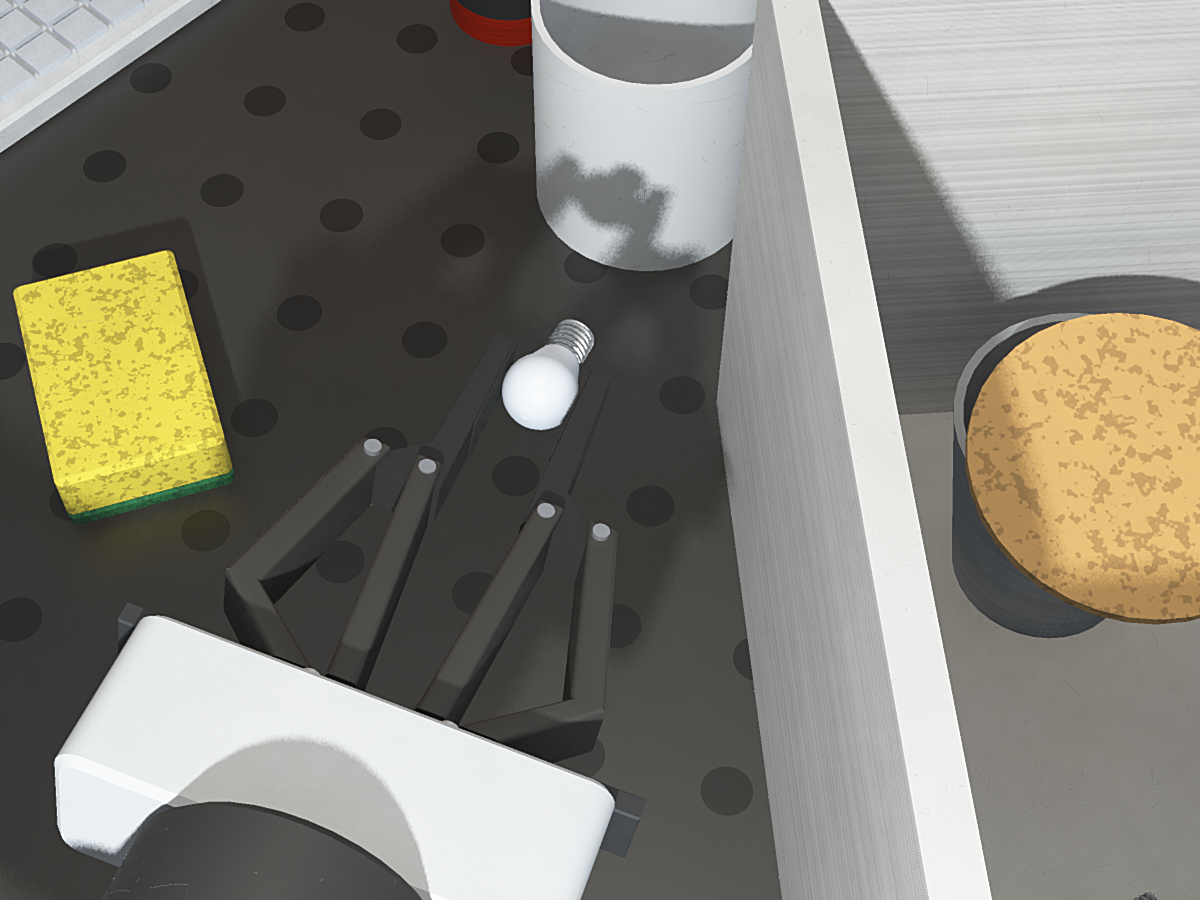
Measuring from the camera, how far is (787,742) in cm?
58.1

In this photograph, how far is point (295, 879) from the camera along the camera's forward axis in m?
0.392

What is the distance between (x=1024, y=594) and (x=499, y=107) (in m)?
0.306

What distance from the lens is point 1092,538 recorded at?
581mm

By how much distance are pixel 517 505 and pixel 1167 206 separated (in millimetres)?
242

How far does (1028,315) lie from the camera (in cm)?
66.8

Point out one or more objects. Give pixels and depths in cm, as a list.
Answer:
- bulb (548, 378): 52.9 cm

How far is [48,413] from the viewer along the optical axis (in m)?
0.680

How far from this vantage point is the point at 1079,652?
66.1cm

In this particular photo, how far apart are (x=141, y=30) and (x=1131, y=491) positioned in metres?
0.449

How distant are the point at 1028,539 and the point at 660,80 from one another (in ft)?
0.940

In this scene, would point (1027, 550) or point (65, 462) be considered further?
point (65, 462)

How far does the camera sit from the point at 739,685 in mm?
656

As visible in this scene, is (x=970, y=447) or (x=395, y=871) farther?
(x=970, y=447)

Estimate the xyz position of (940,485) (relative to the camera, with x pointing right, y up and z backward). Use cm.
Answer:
(12.1, -1.3, -69.7)

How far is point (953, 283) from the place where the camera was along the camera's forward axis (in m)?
0.650

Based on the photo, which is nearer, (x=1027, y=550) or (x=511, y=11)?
(x=1027, y=550)

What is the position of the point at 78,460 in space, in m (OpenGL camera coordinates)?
(-0.179, -0.004, -0.670)
